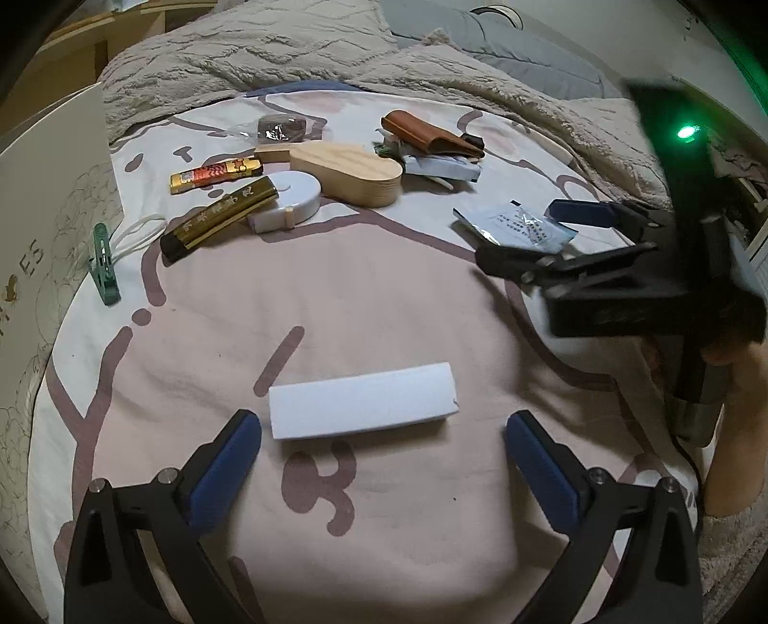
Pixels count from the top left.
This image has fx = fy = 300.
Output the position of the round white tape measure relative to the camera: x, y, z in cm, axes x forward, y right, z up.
16.5, -5.5, 8.1

